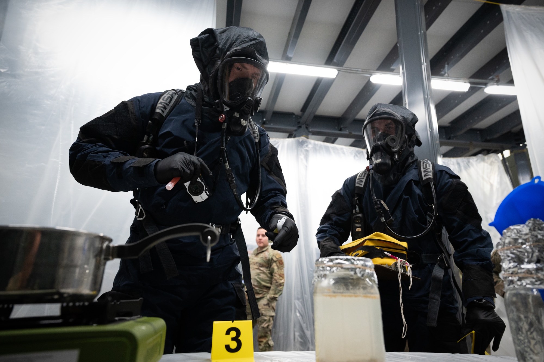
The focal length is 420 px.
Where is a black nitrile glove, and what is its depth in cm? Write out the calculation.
Position in the image: (180, 168)
Edges: (155, 170), (207, 166)
Size in the image = √((207 − 155)² + (170 − 166)²) = 52 px
Physical size ≈ 14.9 cm
Depth = focal length × physical size ÷ size in the image = 420 × 14.9 ÷ 52 = 120.3 cm
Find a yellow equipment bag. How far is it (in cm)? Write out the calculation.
Position in the image: (377, 248)
Edges: (340, 247), (407, 250)
Size in the image = √((407 − 340)² + (250 − 247)²) = 67 px
Physical size ≈ 25.9 cm
Depth = focal length × physical size ÷ size in the image = 420 × 25.9 ÷ 67 = 162.4 cm
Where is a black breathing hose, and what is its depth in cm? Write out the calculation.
Position in the image: (231, 174)
Edges: (223, 123), (250, 210)
Size in the image = √((250 − 223)² + (210 − 123)²) = 91 px
Physical size ≈ 29.9 cm
Depth = focal length × physical size ÷ size in the image = 420 × 29.9 ÷ 91 = 138.0 cm
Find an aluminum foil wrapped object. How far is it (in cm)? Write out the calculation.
Position in the image: (344, 266)
Edges: (315, 267), (373, 268)
Size in the image = √((373 − 315)² + (268 − 267)²) = 58 px
Physical size ≈ 10.1 cm
Depth = focal length × physical size ÷ size in the image = 420 × 10.1 ÷ 58 = 73.1 cm
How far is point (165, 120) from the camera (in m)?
1.402
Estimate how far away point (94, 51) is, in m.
1.959
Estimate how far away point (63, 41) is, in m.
1.907
